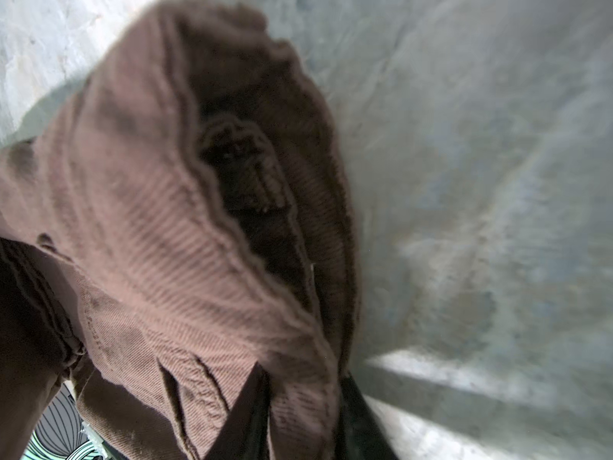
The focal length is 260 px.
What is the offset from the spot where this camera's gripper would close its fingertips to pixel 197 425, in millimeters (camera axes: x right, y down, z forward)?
(-44, 33, 20)

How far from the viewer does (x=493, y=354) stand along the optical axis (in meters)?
0.067

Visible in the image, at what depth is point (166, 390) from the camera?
0.119 meters

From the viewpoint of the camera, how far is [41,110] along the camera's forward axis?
0.150 metres

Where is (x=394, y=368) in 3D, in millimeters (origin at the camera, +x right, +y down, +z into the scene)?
(28, 41, 84)

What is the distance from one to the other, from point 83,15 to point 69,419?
2.882 ft

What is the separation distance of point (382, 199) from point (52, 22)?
0.544 feet

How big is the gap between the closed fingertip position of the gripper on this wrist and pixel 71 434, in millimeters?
883

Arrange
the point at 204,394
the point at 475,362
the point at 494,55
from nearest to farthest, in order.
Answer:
the point at 494,55 < the point at 475,362 < the point at 204,394

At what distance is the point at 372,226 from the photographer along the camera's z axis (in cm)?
7.1

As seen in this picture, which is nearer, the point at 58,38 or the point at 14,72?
the point at 58,38

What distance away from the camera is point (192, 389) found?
4.17 inches

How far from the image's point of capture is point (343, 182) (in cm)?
6.7

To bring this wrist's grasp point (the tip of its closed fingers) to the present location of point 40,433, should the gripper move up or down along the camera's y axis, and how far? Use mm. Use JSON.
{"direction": "down", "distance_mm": 388}

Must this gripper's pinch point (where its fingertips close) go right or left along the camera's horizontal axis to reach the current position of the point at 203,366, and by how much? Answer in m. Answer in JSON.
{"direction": "left", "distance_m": 0.034}

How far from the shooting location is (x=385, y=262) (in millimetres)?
72

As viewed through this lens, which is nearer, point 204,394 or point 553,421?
point 553,421

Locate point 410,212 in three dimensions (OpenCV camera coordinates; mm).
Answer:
(25, -4, 65)

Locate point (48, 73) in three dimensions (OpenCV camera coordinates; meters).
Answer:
(-0.137, -0.078, 0.130)

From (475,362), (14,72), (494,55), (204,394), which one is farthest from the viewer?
(14,72)

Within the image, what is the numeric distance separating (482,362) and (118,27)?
155 mm

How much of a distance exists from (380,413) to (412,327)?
0.040 metres

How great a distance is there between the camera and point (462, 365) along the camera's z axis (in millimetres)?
72

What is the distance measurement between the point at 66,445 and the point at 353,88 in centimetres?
96.5

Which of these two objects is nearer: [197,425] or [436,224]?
[436,224]

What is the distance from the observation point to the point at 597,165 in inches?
1.83

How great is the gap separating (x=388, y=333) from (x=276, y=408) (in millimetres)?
38
